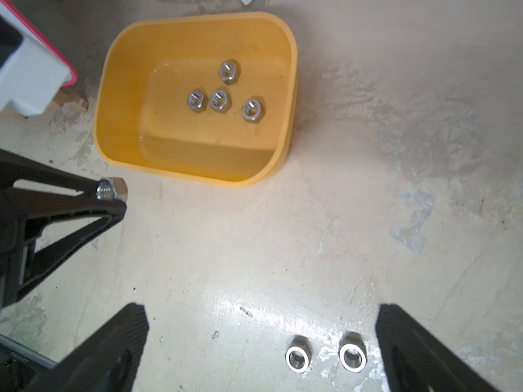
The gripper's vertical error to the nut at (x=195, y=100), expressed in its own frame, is 1.1 in up.
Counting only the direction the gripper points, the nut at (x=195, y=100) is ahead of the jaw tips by 11.0 in.
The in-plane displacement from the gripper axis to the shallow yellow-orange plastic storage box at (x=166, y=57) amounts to 5.4 in to the left and 3.0 in up.
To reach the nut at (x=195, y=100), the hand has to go left.
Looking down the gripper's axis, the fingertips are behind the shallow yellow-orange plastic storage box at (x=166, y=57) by 12.6 in.
